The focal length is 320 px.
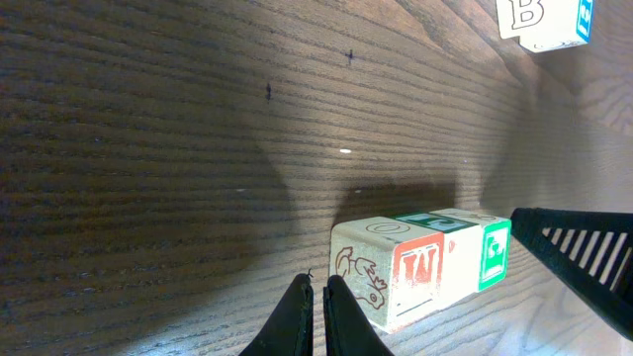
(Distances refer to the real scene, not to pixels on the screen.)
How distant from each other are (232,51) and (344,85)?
0.044 m

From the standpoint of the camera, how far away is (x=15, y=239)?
2.65 inches

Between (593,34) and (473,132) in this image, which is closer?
(473,132)

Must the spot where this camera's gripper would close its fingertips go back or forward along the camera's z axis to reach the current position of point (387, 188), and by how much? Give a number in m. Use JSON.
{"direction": "forward", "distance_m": 0.046}

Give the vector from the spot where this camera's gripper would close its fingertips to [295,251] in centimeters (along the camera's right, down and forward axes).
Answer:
(-0.7, -0.8, 1.8)

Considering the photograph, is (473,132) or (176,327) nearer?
(176,327)

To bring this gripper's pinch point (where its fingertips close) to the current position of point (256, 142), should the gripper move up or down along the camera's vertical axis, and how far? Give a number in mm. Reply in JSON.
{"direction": "up", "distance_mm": 45}

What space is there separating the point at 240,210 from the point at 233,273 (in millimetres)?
20

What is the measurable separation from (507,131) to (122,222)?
22.4 centimetres

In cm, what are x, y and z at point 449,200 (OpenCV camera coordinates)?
(7.1, 1.2, 17.5)

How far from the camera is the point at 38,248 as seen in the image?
0.229ft

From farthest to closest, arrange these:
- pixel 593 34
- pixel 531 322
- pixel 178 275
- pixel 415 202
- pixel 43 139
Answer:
pixel 593 34 > pixel 531 322 > pixel 415 202 > pixel 178 275 > pixel 43 139

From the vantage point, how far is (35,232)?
0.227ft

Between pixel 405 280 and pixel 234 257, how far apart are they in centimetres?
5.5

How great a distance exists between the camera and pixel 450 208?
0.580 ft

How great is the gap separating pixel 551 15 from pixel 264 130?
17.5 centimetres

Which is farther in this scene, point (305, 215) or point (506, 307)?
point (506, 307)

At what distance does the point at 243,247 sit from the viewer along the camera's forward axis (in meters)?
0.101

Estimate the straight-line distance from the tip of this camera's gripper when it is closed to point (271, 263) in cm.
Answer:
2.0

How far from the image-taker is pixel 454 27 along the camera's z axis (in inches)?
6.33

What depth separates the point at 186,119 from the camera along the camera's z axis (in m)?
0.086

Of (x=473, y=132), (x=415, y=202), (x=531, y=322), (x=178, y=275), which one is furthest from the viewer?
(x=531, y=322)

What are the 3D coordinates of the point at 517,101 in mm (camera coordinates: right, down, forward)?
(136, -53, 218)

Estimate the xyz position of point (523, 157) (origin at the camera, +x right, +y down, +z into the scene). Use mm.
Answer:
(151, -15, 234)

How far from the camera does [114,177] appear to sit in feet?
0.254

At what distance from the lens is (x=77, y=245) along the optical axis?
0.243 ft

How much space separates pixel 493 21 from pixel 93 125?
0.671ft
